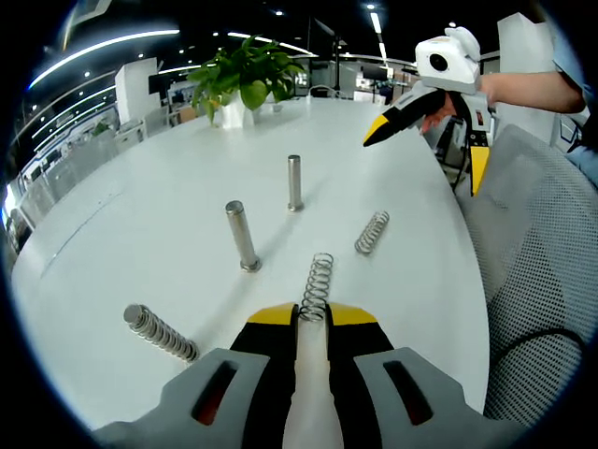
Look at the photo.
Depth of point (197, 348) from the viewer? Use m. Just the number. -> 0.093
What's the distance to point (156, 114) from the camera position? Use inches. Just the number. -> 74.0
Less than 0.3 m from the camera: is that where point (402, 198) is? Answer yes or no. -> yes
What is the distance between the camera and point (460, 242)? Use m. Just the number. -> 0.165
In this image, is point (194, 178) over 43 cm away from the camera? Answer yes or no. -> no
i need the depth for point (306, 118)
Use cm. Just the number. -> 64.4
